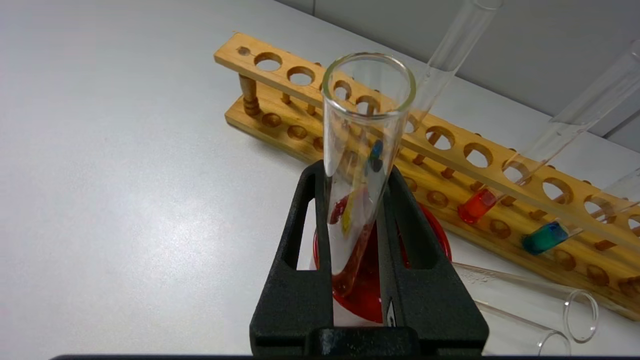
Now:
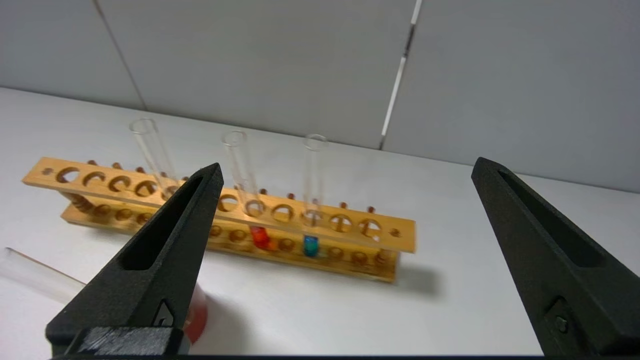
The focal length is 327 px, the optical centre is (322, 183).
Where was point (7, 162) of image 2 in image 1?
[164, 37]
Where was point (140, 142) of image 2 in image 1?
[460, 27]
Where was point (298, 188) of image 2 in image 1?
hidden
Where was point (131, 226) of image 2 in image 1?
[305, 149]
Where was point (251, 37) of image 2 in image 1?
out of view
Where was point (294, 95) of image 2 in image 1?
[533, 36]
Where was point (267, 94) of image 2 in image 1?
[494, 27]
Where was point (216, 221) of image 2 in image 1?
[410, 172]
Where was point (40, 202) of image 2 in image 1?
[197, 91]
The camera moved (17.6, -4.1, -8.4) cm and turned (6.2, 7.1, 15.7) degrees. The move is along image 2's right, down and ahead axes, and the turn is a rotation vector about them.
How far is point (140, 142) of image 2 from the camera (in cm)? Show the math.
In image 1: (460, 27)
Lens distortion: small
Without the rotation = (460, 27) rotated by (-6.2, -7.1, -15.7) degrees = (371, 49)
Parallax in x = 371 - 140 = 231 px
Pixels from centre = 371 - 322 = 49 px
Depth = (focal length * move right - pixels from centre * move ahead) / parallax = (327 * 17.6 - 49 * (-8.4)) / 231 = (5755.2 - (-411.6)) / 231 = 6166.8 / 231 = 26.7 cm
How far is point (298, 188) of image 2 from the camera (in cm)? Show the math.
In image 1: hidden, so can't triangulate
Estimated depth ≈ 46.1 cm
